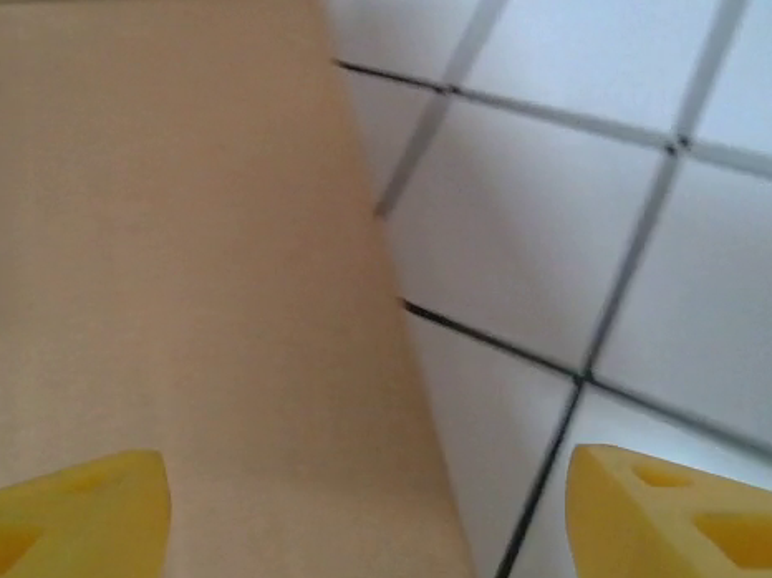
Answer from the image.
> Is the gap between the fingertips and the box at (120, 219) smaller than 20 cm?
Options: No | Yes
Yes
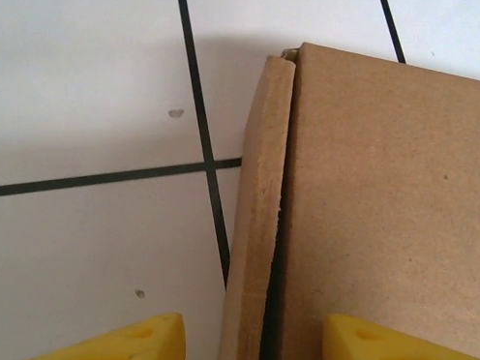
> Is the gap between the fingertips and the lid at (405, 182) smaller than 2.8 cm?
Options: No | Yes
No
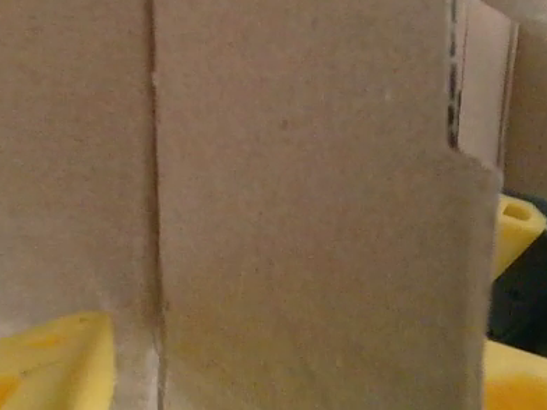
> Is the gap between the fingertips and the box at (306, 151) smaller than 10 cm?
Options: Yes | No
Yes
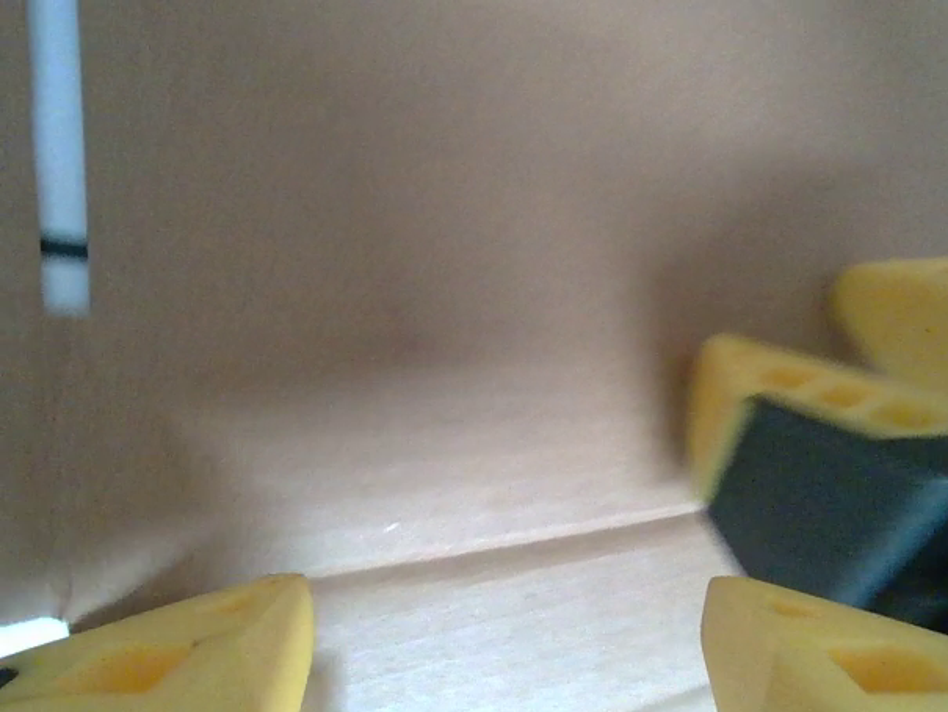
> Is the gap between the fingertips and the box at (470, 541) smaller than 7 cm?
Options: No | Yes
Yes
